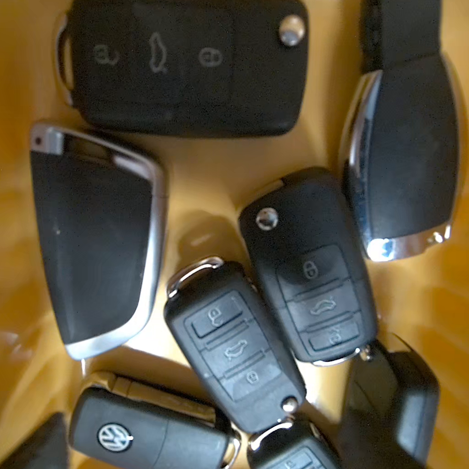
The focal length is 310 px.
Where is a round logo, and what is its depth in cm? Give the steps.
Pixel: (115, 438)
Edges: (100, 428), (128, 447)
Size in pixels = sqrt((128 - 100)^2 + (447 - 428)^2) = 34 px
Real size: about 1.3 cm
Distance from the camera = focal length * real size / size in pixels = 310 * 1.3 / 34 = 11.9 cm
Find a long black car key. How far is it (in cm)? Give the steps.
Pixel: (188, 57)
Edges: (54, 51), (306, 67)
Size in pixels = sqrt((306 - 54)^2 + (67 - 51)^2) = 253 px
Real size: about 7.1 cm
Distance from the camera = focal length * real size / size in pixels = 310 * 7.1 / 253 = 8.7 cm
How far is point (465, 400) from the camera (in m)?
0.107
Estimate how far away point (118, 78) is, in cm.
8.3
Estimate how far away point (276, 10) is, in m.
0.082
